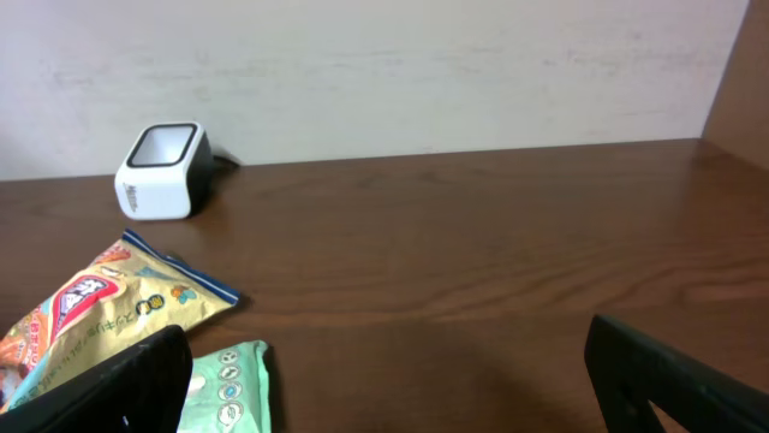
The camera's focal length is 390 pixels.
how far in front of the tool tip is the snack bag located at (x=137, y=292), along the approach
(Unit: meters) 0.162
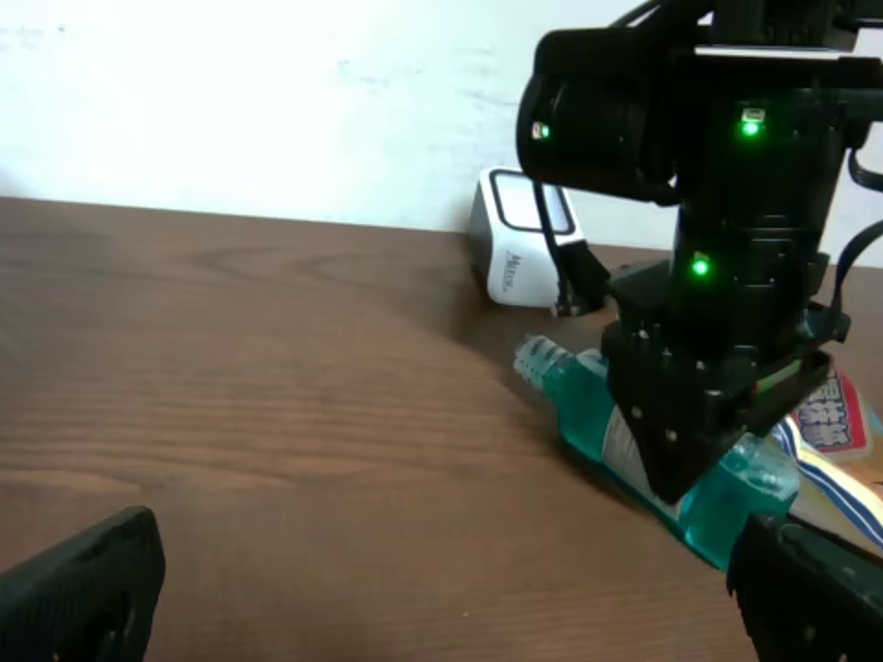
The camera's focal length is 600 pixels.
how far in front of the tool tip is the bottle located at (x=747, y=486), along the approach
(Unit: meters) 0.159
